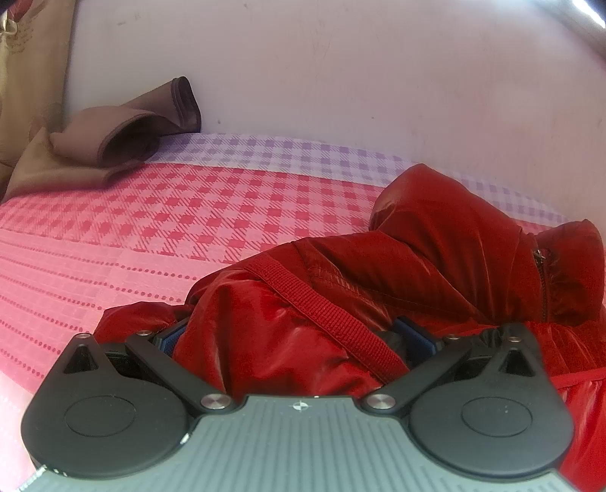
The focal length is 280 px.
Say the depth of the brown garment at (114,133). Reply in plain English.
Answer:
25.8 centimeters.
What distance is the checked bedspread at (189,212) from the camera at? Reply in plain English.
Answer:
Approximately 24.1 centimeters.
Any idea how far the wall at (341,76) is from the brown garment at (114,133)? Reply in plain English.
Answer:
They're about 29.6 centimeters apart.
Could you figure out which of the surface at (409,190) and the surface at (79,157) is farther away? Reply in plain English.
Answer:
The surface at (79,157) is the farther one.
